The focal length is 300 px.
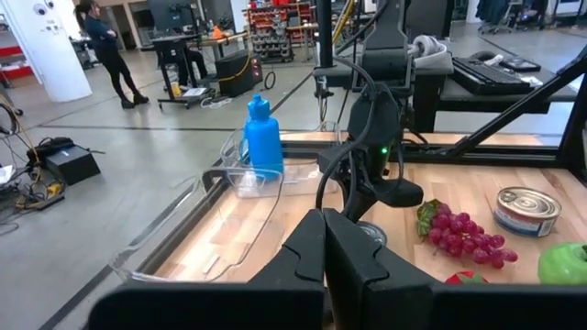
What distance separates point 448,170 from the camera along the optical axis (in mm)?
671

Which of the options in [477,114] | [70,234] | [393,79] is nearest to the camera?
[393,79]

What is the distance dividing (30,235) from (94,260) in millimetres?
720

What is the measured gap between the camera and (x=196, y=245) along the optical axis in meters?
0.537

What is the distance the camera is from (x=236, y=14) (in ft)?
17.253

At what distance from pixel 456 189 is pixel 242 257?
0.446 meters

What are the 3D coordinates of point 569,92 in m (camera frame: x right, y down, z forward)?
(0.782, -0.217, 0.843)

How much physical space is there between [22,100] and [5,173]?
367.5 centimetres

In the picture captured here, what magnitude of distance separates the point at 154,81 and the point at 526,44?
635.7cm

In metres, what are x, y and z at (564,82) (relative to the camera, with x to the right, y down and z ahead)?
(0.523, -0.165, 0.573)

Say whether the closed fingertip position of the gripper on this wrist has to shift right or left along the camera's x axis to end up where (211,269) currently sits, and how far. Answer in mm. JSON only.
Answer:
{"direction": "left", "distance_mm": 148}

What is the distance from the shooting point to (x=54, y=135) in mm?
3783

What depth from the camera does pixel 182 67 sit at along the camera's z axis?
14.238 ft

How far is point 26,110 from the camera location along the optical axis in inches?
192.53

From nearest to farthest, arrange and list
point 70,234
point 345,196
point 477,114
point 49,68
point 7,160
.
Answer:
point 345,196 → point 477,114 → point 70,234 → point 7,160 → point 49,68

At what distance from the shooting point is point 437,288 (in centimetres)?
3.7

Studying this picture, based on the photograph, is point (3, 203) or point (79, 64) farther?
point (79, 64)

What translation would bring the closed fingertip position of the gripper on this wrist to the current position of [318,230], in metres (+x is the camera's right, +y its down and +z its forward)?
(-0.004, -0.001, -0.024)

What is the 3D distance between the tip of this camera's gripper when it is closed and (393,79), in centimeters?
36.2

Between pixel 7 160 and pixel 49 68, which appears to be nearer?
pixel 7 160

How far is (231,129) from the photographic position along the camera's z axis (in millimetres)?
3430

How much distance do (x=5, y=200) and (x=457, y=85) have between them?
3390mm

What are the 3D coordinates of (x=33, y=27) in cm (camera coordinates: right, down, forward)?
(-382.9, -203.9, 429.3)

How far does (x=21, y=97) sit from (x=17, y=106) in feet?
1.322

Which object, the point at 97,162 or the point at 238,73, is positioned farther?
the point at 238,73

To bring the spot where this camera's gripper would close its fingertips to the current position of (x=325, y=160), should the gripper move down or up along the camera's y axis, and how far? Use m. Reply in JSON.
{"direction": "up", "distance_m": 0.029}

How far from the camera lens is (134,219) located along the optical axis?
6.895 ft
